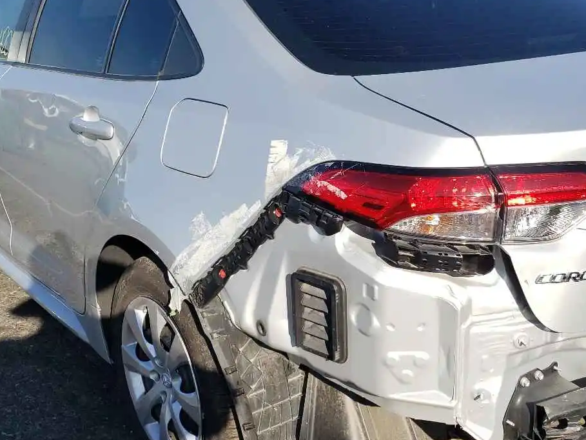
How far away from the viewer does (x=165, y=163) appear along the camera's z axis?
2.50 meters

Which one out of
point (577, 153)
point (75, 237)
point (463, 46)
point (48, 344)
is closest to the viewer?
point (577, 153)

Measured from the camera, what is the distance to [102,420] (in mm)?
3290

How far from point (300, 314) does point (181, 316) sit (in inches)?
20.8

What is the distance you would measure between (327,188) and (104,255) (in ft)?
3.78

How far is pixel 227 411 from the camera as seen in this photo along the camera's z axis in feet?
8.10

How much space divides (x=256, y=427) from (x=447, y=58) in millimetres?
1130

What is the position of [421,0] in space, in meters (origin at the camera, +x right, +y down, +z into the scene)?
(0.41, -0.69, 2.69)

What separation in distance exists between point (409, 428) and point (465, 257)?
642mm

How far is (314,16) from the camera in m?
2.50

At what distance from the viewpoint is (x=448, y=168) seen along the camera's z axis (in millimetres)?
1876

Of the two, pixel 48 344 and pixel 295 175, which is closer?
pixel 295 175

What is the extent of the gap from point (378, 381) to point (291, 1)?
118cm

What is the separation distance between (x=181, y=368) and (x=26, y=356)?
4.80 ft

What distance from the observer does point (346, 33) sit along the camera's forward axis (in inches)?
95.6

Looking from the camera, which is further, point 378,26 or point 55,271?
point 55,271

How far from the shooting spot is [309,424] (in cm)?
233

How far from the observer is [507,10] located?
273 cm

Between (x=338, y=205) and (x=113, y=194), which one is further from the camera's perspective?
(x=113, y=194)

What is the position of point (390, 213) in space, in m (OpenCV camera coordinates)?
(0.22, -0.01, 1.92)

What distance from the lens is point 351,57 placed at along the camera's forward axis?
230cm

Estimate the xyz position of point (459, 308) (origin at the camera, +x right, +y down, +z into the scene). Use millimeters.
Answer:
(378, 201, 1923)

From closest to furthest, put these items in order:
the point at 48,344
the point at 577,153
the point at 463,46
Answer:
the point at 577,153 → the point at 463,46 → the point at 48,344
